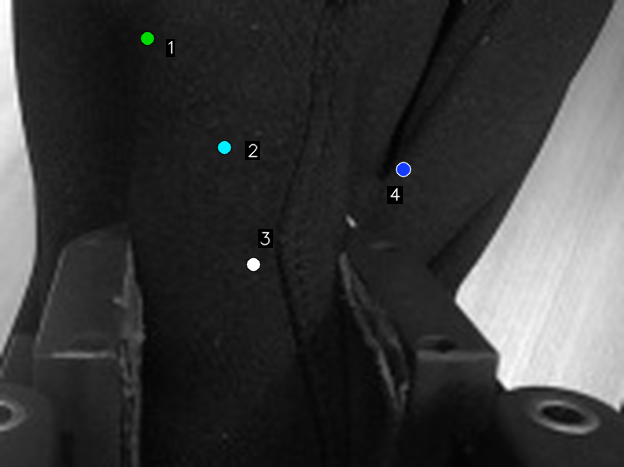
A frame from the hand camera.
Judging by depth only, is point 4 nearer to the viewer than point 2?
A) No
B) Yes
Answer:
A
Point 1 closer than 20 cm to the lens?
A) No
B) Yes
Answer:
B
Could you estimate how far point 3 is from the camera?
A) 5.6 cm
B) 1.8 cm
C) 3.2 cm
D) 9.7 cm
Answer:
D
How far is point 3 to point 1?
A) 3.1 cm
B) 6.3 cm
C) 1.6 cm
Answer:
A
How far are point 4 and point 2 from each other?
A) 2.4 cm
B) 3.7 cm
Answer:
B
